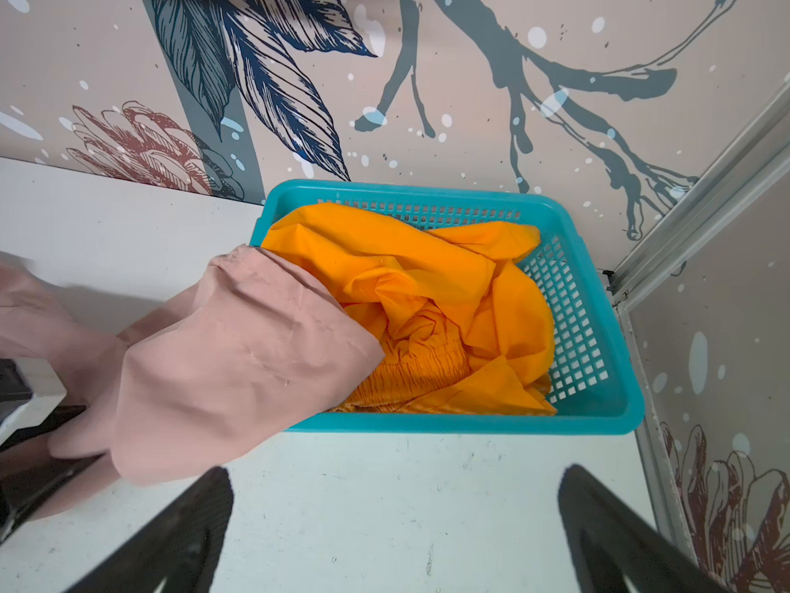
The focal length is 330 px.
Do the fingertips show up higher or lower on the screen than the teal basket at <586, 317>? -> In the photo, the fingertips appear lower than the teal basket at <586, 317>.
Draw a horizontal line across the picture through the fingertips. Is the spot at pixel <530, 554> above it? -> No.
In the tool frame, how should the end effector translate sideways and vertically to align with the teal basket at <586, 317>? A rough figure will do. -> It's 20 cm right and 9 cm down.
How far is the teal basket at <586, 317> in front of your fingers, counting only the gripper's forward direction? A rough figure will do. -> Around 23 cm to go.
